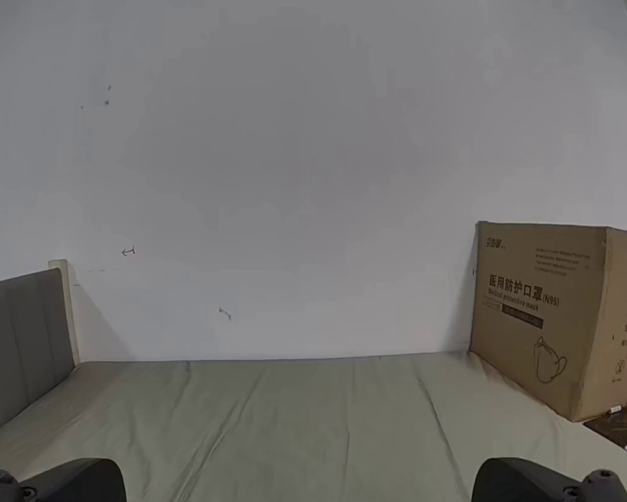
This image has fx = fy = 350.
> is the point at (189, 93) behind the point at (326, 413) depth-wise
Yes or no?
Yes.
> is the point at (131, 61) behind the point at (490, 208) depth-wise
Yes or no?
No.
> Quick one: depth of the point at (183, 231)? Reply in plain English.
About 109 centimetres from the camera.
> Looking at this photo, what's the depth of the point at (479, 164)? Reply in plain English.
It's roughly 119 centimetres from the lens.
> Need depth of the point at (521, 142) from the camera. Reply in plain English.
Maybe 121 centimetres.
